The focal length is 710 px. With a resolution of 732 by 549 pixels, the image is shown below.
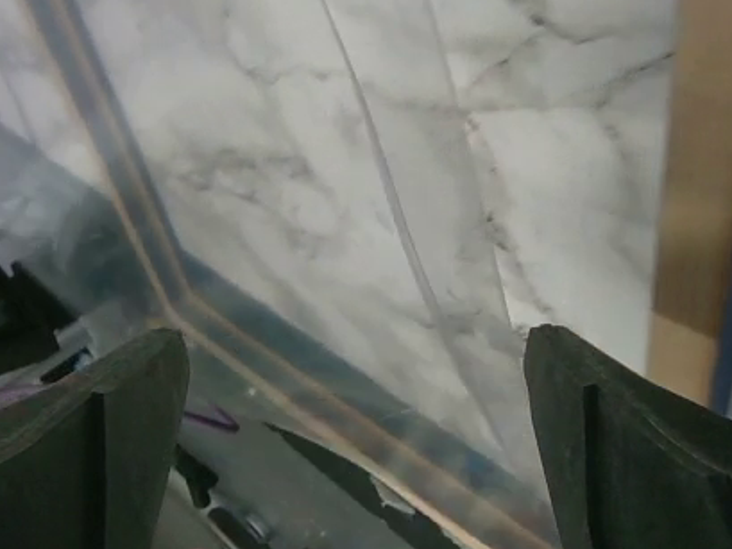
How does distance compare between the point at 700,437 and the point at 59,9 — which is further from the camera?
the point at 59,9

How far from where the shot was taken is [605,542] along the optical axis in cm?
9.8

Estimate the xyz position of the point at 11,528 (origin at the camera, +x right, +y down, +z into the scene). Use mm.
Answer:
(-40, 28, 80)

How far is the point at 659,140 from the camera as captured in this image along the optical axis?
147 millimetres

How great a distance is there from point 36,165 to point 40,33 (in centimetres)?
21.9

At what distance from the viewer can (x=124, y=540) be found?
11.3cm

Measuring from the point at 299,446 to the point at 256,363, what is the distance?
0.090 metres

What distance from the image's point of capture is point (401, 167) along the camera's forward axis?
219mm

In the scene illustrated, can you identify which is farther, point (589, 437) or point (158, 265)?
point (158, 265)

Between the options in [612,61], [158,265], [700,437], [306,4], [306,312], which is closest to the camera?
[700,437]

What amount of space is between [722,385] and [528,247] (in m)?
0.061

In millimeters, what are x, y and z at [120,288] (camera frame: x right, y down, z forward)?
(-187, 11, 542)

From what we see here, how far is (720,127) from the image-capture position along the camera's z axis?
0.116 meters

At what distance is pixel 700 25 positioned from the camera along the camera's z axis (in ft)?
0.362

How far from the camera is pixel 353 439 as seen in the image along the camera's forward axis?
35.3cm

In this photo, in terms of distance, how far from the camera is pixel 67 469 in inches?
3.66

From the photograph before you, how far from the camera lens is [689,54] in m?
0.114

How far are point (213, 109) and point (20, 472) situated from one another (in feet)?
0.751

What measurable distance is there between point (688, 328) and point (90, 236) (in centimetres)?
48.5

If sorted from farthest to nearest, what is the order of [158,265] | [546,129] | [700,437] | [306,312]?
[158,265]
[306,312]
[546,129]
[700,437]

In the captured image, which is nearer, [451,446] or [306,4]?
[306,4]

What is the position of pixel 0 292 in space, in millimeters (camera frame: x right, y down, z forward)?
(-257, 12, 499)

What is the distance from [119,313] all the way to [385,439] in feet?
0.949
